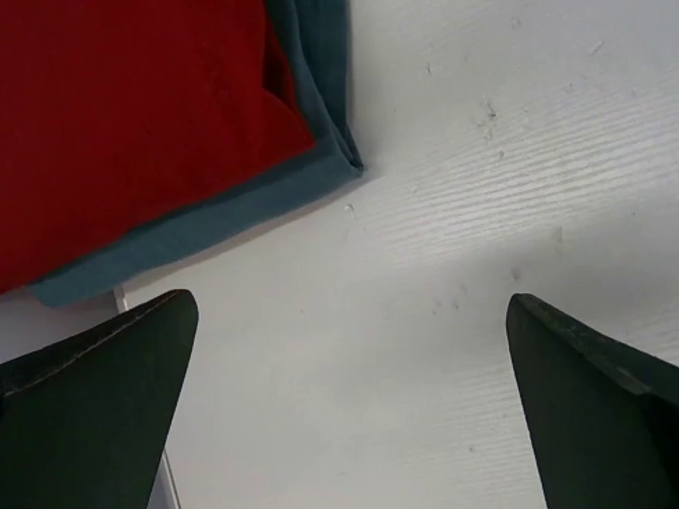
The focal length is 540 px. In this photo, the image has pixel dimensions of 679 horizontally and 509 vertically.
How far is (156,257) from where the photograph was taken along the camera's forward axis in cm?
33.8

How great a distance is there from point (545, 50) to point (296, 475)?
0.29 m

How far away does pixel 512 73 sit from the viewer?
275mm

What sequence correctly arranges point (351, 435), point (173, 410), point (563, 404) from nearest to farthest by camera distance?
point (563, 404) < point (173, 410) < point (351, 435)

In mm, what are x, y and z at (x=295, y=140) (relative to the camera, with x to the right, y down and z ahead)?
(-21, -54, 257)

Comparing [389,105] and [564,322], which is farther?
[389,105]

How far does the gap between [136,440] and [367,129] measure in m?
0.23

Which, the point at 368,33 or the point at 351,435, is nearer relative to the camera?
the point at 368,33

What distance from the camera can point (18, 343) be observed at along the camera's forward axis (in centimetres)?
39.1

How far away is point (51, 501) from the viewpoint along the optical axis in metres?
0.09

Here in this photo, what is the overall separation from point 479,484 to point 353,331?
0.367ft

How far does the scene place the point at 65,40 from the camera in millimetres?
289

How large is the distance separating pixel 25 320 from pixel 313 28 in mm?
289

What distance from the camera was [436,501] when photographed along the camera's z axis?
314 mm

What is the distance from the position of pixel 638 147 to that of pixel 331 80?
0.17 m

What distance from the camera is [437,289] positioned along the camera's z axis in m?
0.30

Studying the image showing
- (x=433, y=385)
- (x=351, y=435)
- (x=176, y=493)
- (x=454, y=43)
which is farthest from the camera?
(x=176, y=493)

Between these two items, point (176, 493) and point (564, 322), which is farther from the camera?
point (176, 493)

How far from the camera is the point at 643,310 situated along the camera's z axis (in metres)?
0.26

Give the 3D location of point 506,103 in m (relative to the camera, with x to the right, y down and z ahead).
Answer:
(0.088, -0.080, 0.278)

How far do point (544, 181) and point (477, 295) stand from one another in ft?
0.23

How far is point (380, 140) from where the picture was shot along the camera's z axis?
1.020ft

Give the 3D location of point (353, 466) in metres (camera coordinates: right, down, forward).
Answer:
(0.009, 0.131, 0.336)
